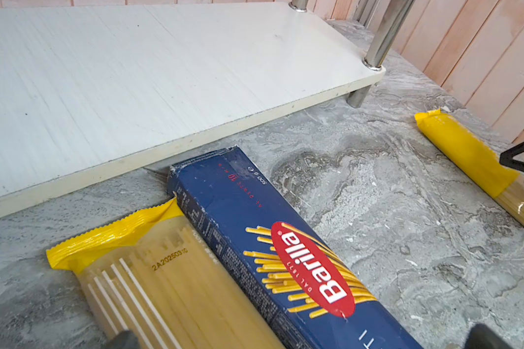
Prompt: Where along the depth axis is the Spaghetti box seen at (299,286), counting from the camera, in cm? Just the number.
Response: 23.7

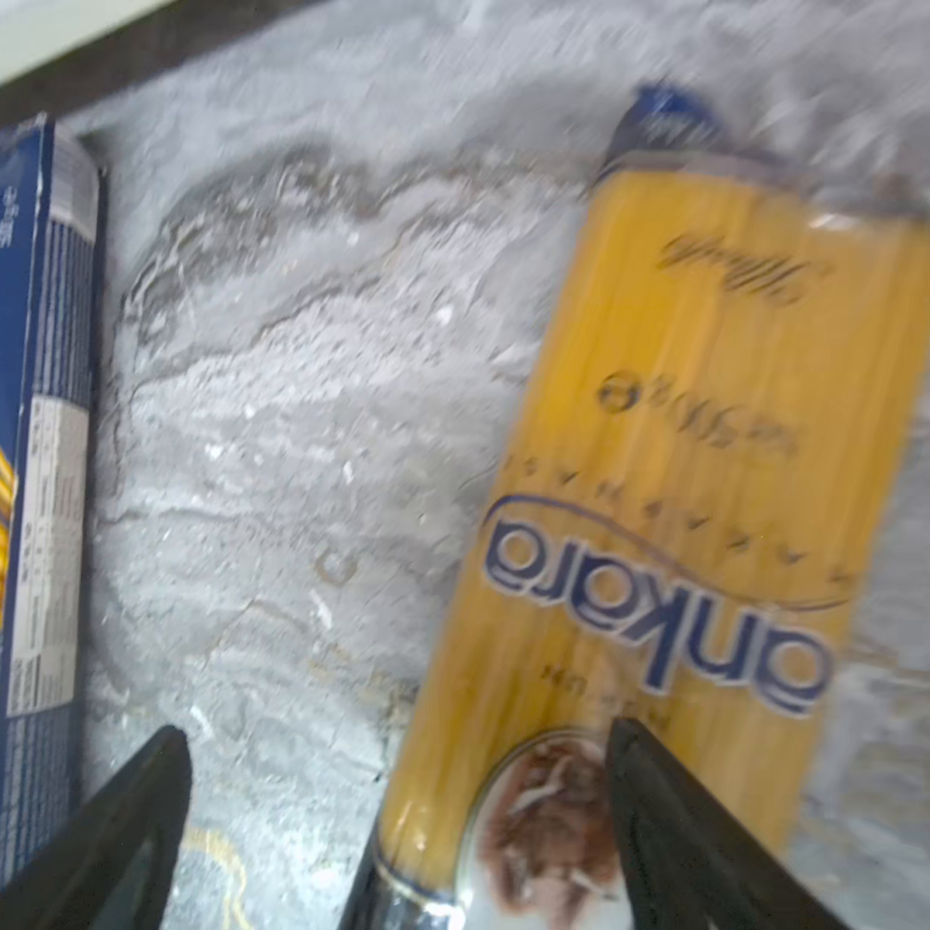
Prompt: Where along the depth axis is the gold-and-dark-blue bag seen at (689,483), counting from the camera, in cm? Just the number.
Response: 12.3

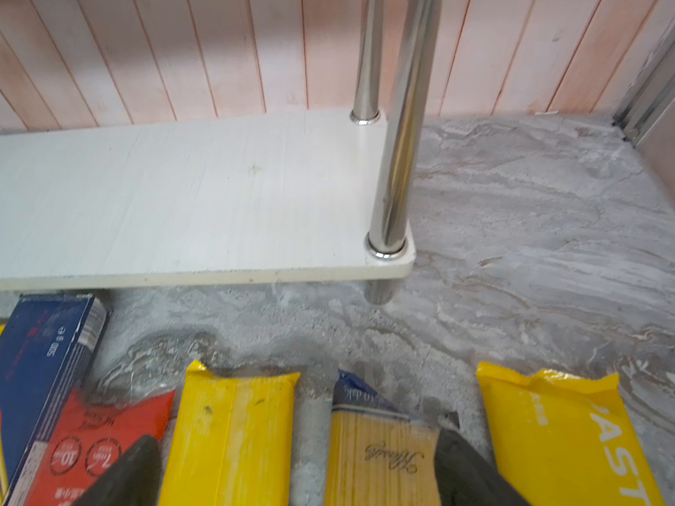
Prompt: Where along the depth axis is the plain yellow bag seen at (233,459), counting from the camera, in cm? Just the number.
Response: 21.2

